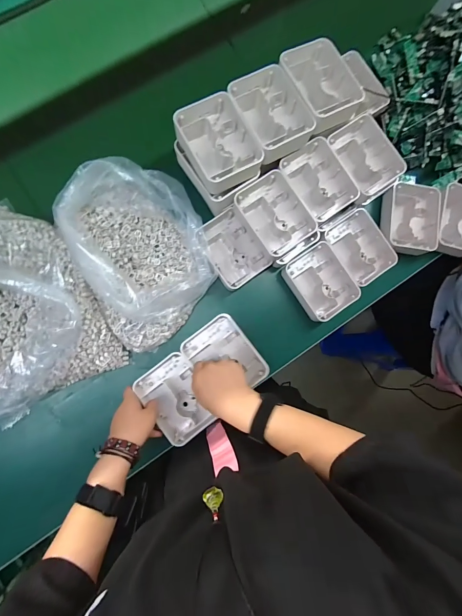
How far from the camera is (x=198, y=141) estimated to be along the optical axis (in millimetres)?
466

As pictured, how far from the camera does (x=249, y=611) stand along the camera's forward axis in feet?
0.559

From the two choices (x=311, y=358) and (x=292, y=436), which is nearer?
(x=292, y=436)

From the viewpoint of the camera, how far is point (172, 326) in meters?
0.527

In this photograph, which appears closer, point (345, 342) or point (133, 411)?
point (133, 411)

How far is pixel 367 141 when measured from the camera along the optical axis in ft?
1.764

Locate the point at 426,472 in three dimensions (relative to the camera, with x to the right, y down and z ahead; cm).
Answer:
(17.3, 14.6, 25.9)

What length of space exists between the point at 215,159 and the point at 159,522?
49.4 cm

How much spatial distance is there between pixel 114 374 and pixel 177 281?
0.213 meters

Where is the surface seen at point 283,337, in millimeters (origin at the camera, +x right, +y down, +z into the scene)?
(104, 59, 583)

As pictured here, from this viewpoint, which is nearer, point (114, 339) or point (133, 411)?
point (133, 411)

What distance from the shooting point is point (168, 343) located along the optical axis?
539 mm

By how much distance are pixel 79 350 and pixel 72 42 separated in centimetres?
74.0

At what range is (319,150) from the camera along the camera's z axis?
20.49 inches

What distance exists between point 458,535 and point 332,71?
620 millimetres

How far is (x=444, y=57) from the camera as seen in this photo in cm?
55.1

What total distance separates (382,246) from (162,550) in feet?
1.855

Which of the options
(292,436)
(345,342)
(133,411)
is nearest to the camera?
(292,436)

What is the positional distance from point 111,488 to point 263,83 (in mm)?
632

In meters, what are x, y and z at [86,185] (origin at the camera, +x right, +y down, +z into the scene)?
(-0.229, -0.193, 0.468)

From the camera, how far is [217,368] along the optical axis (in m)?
0.432

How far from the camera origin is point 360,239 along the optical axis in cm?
58.0

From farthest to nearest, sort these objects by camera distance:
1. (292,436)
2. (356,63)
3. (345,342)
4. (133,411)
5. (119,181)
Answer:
(345,342)
(356,63)
(119,181)
(133,411)
(292,436)
